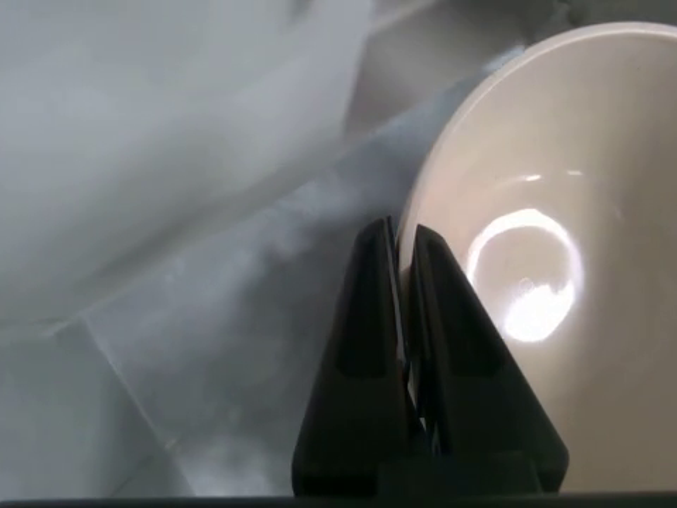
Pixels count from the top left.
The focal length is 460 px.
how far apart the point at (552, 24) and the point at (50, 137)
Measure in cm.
about 69.0 cm
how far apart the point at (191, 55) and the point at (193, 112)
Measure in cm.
about 6.1 cm
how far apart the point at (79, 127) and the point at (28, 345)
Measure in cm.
about 41.5 cm
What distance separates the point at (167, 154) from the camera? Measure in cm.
about 34.0 cm
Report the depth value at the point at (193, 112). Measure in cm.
about 30.5 cm
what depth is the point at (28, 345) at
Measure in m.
about 0.555 m
